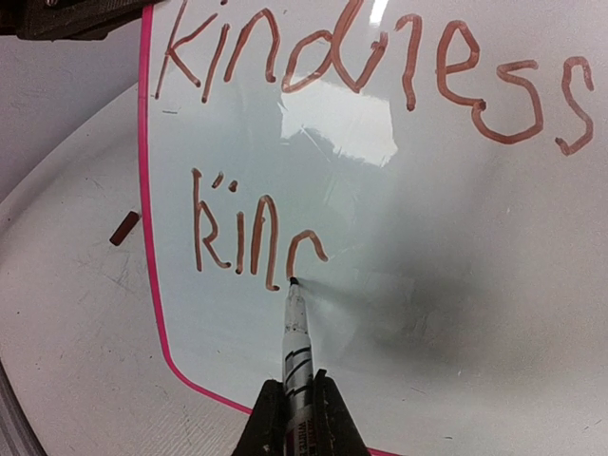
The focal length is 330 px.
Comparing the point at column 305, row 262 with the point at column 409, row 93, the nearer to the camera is the point at column 409, row 93.
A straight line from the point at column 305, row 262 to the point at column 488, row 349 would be 9.0 centimeters long.
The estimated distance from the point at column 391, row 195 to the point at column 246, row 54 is 7.6 centimeters.
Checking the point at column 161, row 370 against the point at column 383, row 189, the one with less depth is the point at column 383, row 189.
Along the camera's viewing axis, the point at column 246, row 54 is 11.2 centimeters out.
